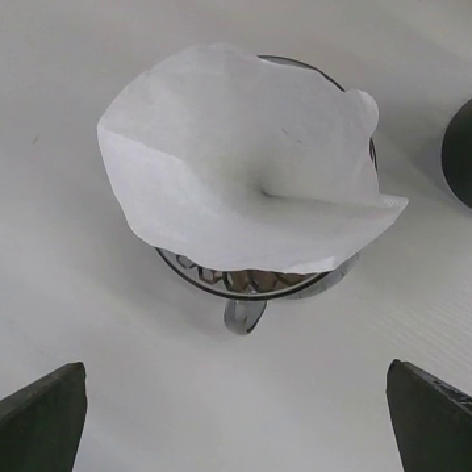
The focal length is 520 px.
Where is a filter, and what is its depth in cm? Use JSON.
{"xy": [245, 155], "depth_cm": 26.4}
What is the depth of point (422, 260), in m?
0.372
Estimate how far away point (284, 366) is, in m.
0.395
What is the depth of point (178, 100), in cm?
22.3
